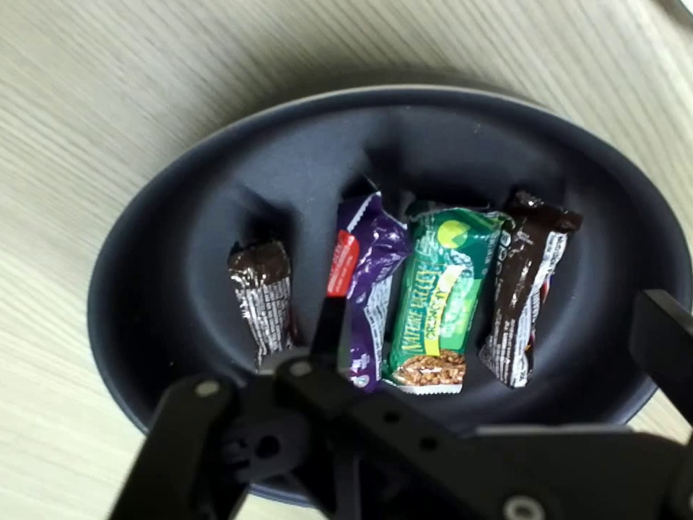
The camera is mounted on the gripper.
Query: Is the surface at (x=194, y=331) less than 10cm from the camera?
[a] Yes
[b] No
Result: [b]
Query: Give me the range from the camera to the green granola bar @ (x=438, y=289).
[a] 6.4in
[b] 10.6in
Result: [b]
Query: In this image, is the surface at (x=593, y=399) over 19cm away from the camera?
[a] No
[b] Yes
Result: [b]
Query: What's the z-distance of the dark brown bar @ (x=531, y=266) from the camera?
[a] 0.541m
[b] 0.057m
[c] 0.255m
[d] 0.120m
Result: [c]
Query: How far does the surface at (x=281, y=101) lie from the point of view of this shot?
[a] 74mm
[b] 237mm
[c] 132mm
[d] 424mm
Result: [b]
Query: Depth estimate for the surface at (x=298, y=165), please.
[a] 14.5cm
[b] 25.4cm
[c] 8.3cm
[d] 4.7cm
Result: [b]
